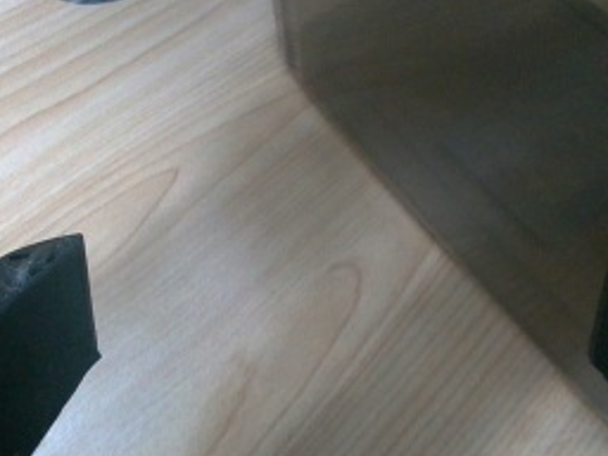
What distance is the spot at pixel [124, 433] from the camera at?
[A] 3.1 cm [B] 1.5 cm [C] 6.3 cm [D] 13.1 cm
D
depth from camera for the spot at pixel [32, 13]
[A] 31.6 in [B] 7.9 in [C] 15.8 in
B
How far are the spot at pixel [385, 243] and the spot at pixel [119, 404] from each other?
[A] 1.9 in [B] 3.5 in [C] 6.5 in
B
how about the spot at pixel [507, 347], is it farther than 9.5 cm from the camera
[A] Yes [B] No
A
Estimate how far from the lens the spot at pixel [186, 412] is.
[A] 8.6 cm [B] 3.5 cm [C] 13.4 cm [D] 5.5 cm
C
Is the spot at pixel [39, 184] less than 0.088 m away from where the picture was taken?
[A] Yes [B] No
B
